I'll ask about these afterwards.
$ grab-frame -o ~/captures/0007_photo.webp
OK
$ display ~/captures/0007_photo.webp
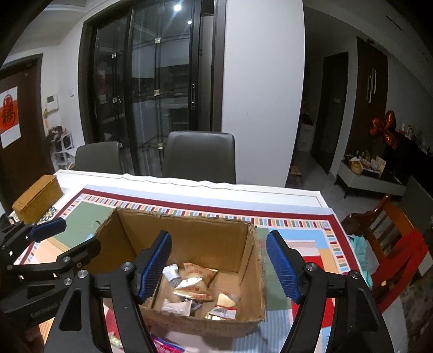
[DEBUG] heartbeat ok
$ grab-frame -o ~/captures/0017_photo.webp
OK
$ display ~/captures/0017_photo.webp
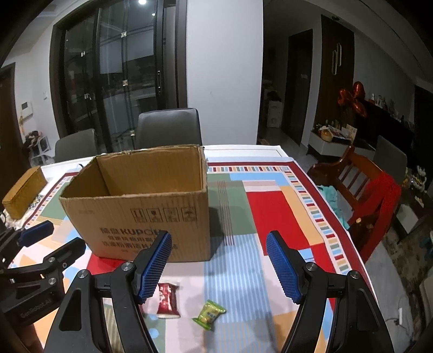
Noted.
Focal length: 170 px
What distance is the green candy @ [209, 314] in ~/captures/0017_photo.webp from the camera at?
Its depth is about 7.2 inches.
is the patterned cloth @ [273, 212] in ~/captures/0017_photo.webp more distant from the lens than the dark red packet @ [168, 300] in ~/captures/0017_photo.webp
Yes
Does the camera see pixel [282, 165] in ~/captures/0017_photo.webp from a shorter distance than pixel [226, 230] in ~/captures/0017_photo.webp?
No
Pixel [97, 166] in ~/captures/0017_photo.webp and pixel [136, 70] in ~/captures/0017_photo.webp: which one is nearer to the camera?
It's pixel [97, 166] in ~/captures/0017_photo.webp.
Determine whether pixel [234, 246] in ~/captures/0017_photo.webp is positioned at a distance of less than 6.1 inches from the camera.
No
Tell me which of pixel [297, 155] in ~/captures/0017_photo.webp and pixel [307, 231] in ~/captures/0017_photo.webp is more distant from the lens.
Pixel [297, 155] in ~/captures/0017_photo.webp is further away.
